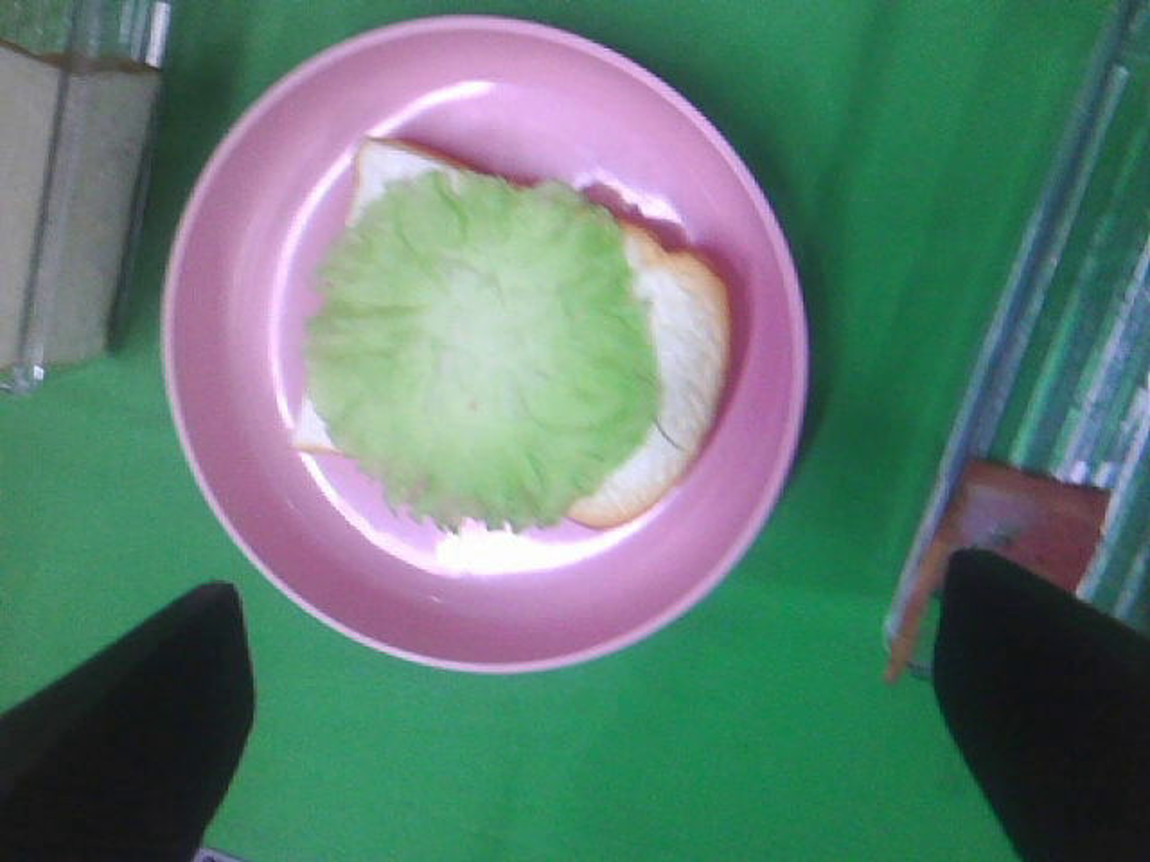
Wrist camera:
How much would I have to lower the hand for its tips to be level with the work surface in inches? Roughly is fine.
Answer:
~7 inches.
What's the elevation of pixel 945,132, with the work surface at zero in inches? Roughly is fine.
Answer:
~0 inches.
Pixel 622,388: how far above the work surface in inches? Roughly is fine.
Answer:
~1 inch.
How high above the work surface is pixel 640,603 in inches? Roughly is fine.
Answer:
~1 inch.
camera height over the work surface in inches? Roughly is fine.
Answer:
~11 inches.
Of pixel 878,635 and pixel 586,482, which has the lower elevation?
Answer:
Pixel 878,635.
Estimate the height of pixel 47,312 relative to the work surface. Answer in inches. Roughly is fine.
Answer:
~2 inches.
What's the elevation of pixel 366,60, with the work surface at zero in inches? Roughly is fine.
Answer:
~1 inch.
